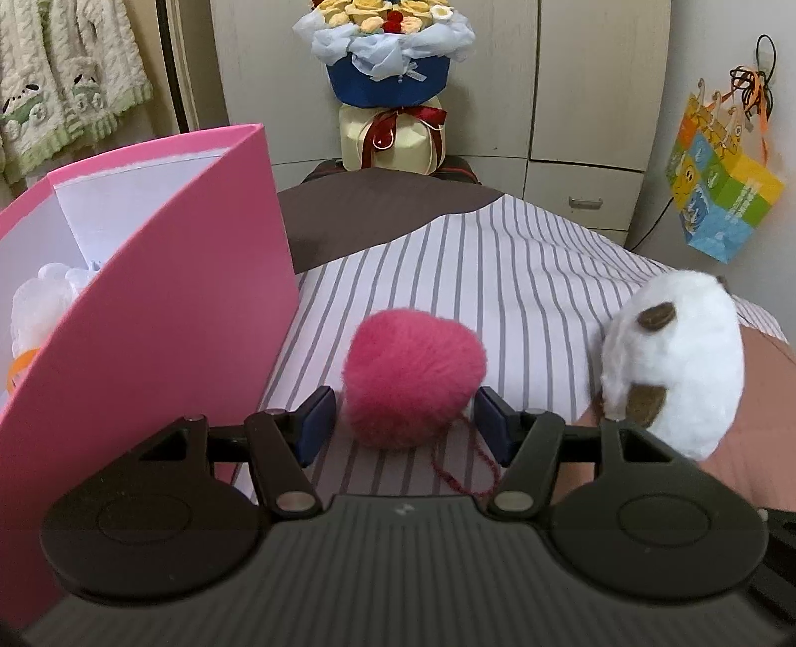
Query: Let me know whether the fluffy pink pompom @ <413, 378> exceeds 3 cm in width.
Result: Yes
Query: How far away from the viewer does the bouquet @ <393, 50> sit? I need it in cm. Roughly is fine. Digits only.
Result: 41
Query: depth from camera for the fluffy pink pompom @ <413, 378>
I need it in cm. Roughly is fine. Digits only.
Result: 13
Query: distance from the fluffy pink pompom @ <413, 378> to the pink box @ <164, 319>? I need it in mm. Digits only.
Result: 88
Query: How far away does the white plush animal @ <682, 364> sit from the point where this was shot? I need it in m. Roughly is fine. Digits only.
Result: 0.11
